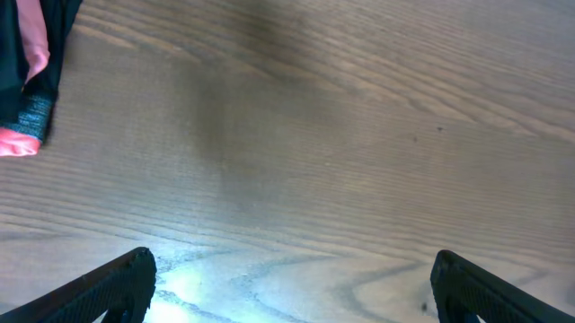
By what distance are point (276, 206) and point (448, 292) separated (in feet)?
0.746

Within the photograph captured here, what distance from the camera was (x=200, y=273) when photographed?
0.283 metres

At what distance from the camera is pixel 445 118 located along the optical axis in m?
0.361

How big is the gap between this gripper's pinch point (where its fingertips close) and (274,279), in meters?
0.223

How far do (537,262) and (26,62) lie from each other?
1.929 feet

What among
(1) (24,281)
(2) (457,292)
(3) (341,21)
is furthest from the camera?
(3) (341,21)

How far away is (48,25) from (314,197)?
287 millimetres

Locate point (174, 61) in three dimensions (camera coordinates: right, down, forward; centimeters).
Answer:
(-11.4, -10.0, 28.7)

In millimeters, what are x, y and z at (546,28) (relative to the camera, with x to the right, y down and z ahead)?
(365, -191, 411)

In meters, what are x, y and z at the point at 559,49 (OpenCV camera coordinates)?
(0.386, -0.161, 0.414)

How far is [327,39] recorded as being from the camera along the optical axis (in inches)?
12.93

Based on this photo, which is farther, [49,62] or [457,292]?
[49,62]

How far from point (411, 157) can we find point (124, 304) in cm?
32.9

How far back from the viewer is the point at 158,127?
0.281m

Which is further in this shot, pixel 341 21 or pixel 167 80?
pixel 341 21

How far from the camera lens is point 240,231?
0.294 m

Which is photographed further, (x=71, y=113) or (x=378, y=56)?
(x=378, y=56)

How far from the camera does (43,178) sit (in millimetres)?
255

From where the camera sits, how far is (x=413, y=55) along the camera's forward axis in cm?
35.5

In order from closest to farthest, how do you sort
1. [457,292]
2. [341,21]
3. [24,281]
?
[457,292], [24,281], [341,21]

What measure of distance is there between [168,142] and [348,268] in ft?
0.755

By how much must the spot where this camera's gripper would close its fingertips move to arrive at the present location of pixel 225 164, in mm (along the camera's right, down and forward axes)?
(-64, -31, 199)

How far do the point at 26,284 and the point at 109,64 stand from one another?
0.681ft

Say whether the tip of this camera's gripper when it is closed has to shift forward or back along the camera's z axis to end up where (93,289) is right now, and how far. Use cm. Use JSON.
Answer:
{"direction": "back", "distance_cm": 2.8}

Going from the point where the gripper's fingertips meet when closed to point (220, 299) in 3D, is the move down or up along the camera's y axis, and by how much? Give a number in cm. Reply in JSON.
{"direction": "down", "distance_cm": 10.2}

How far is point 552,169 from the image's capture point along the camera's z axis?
39.9 cm

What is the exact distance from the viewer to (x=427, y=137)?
353mm
